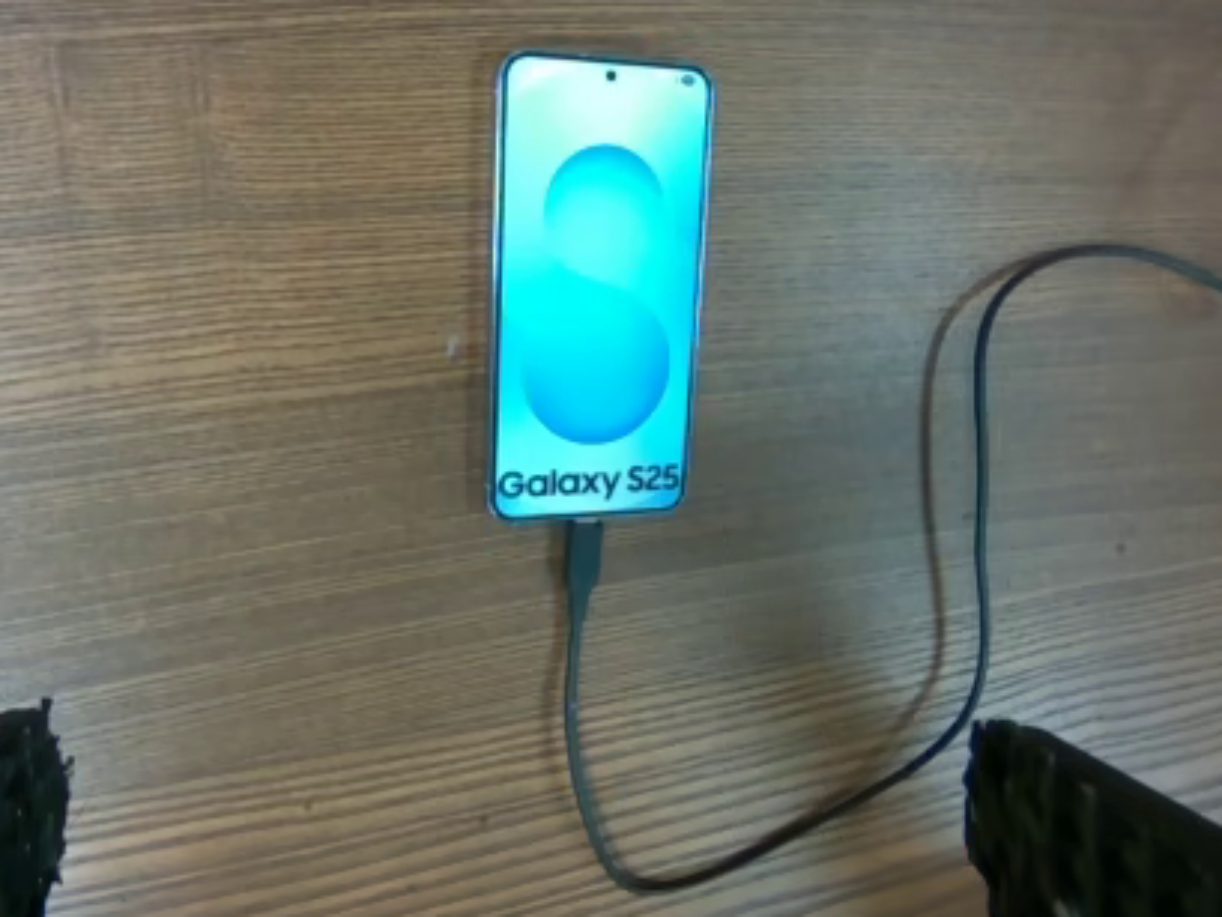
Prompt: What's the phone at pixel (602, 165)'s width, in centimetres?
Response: The phone at pixel (602, 165): about 7 cm.

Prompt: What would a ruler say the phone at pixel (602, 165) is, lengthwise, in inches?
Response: 6 in end to end.

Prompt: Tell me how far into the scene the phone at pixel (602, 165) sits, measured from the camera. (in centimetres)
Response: Roughly 30 cm from the viewpoint.

